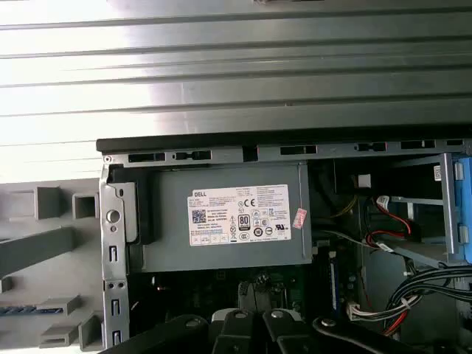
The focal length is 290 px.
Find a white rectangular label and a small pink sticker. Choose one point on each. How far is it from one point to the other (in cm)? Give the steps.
White rectangular label: at (240, 216), depth ≈ 22.4 cm
Small pink sticker: at (300, 217), depth ≈ 22.4 cm
Difference in the image plane ≈ 4.6 cm
Depth difference = 22.4 - 22.4 = 0.0 cm
Distance = √(difference in the image plane² + depth difference²) = √(4.6² + 0.0²) = 4.6 cm
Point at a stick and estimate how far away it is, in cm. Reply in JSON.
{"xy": [17, 310], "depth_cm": 35.6}
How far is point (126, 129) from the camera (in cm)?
38.1
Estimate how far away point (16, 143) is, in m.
0.378
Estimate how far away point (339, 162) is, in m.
0.227
